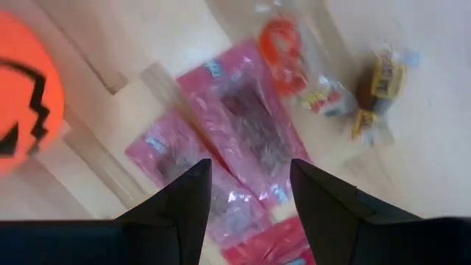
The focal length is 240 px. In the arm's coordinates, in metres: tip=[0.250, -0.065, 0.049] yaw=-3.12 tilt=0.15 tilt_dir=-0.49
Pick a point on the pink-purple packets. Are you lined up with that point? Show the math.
Pink-purple packets: pixel (243, 147)
Where the gripper would land: (261, 134)
Offset right in the picture ≈ -0.013 m
Offset up in the picture ≈ -0.010 m
Picture right, in the arm's axes = (cos(yaw), sin(yaw)) = (cos(-3.12), sin(-3.12)) = (-1.000, -0.022)
Picture up, in the arm's axes = (-sin(yaw), cos(yaw)) = (0.022, -1.000)
Move = offset right × picture right + offset up × picture up = -0.013 × (-1.000, -0.022) + (-0.010) × (0.022, -1.000) = (0.013, 0.010) m
Goal = tip + move = (0.250, -0.065) + (0.013, 0.010) = (0.263, -0.055) m
Distance to move = √(0.013² + 0.010²) = 0.016 m
Lined up (within 0.02 m)? 0.016 < 0.02, so yes
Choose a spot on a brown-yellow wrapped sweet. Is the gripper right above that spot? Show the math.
Brown-yellow wrapped sweet: pixel (379, 87)
Where the gripper would land: (261, 134)
Offset right in the picture ≈ 0.071 m
Offset up in the picture ≈ 0.033 m
Picture right, in the arm's axes = (cos(yaw), sin(yaw)) = (cos(-3.12), sin(-3.12)) = (-1.000, -0.022)
Picture up, in the arm's axes = (-sin(yaw), cos(yaw)) = (0.022, -1.000)
Move = offset right × picture right + offset up × picture up = 0.071 × (-1.000, -0.022) + 0.033 × (0.022, -1.000) = (-0.070, -0.035) m
Goal = tip + move = (0.250, -0.065) + (-0.070, -0.035) = (0.180, -0.100) m
Distance to move = √((-0.070)² + (-0.035)²) = 0.078 m
Lined up (within 0.02 m)? 0.078 ≥ 0.02, so no
